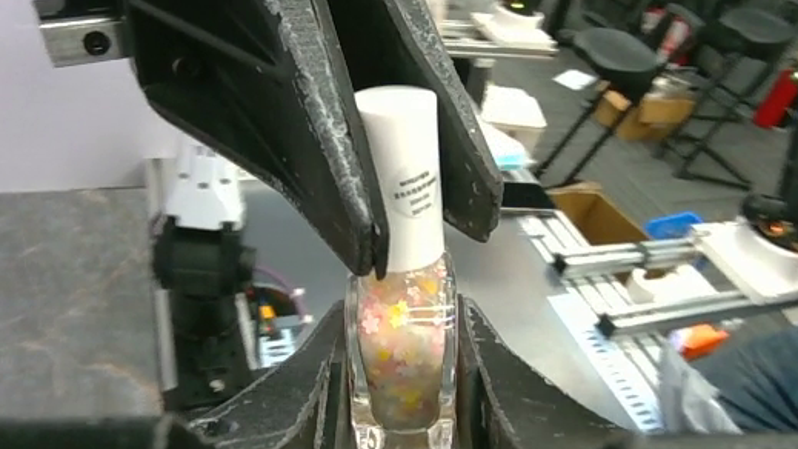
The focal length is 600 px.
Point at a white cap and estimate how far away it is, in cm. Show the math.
Pixel: (397, 113)
Edges: (393, 87), (427, 265)
Apparent size = sqrt((427 - 393)^2 + (265 - 87)^2) = 181 px
True size ≈ 3.3 cm
Depth = focal length * true size / apparent size = 600 * 3.3 / 181 = 10.9 cm
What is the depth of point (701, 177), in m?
2.90
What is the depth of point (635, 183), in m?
2.72
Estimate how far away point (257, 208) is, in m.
0.80
